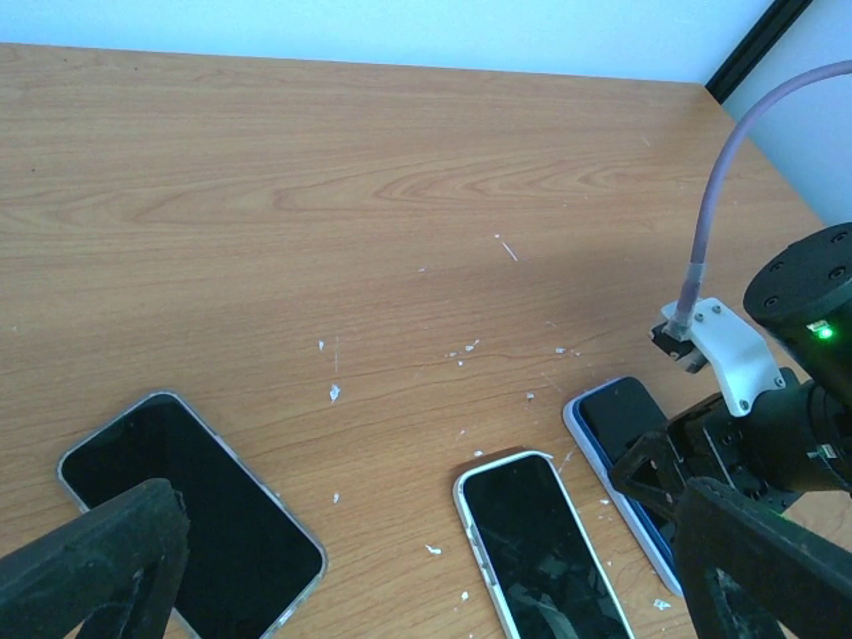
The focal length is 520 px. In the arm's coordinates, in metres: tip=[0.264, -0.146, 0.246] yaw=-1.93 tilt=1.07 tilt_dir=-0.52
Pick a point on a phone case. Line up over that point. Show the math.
Phone case: at (285, 618)
Going straight down, the gripper lands at: (304, 624)
Error right in the picture ≈ -0.011 m
Error up in the picture ≈ 0.001 m
Picture right, in the arm's axes = (cos(yaw), sin(yaw)) = (cos(-1.93), sin(-1.93)) = (-0.352, -0.936)
Picture up, in the arm's axes = (-sin(yaw), cos(yaw)) = (0.936, -0.352)
Move = error right · picture right + error up · picture up = -0.011 · (-0.352, -0.936) + 0.001 · (0.936, -0.352) = (0.005, 0.010) m
Target = tip + move = (0.264, -0.146) + (0.005, 0.010) = (0.269, -0.136) m
Distance to move = √(0.005² + 0.010²) = 0.011 m
Lined up before the move (within 0.02 m)? 0.011 < 0.02, so yes
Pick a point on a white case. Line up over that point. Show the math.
White case: at (493, 585)
Going straight down, the gripper lands at: (304, 624)
Error right in the picture ≈ 0.108 m
Error up in the picture ≈ 0.023 m
Picture right, in the arm's axes = (cos(yaw), sin(yaw)) = (cos(-1.93), sin(-1.93)) = (-0.352, -0.936)
Picture up, in the arm's axes = (-sin(yaw), cos(yaw)) = (0.936, -0.352)
Move = error right · picture right + error up · picture up = 0.108 · (-0.352, -0.936) + 0.023 · (0.936, -0.352) = (-0.016, -0.109) m
Target = tip + move = (0.264, -0.146) + (-0.016, -0.109) = (0.248, -0.255) m
Distance to move = √((-0.016)² + (-0.109)²) = 0.110 m
Lined up before the move (within 0.02 m)? 0.110 ≥ 0.02, so no
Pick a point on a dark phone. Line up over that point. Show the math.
Dark phone: at (602, 409)
Going straight down, the gripper lands at: (304, 624)
Error right in the picture ≈ 0.204 m
Error up in the picture ≈ 0.149 m
Picture right, in the arm's axes = (cos(yaw), sin(yaw)) = (cos(-1.93), sin(-1.93)) = (-0.352, -0.936)
Picture up, in the arm's axes = (-sin(yaw), cos(yaw)) = (0.936, -0.352)
Move = error right · picture right + error up · picture up = 0.204 · (-0.352, -0.936) + 0.149 · (0.936, -0.352) = (0.068, -0.243) m
Target = tip + move = (0.264, -0.146) + (0.068, -0.243) = (0.332, -0.389) m
Distance to move = √(0.068² + (-0.243)²) = 0.252 m
Lined up before the move (within 0.02 m)? 0.252 ≥ 0.02, so no
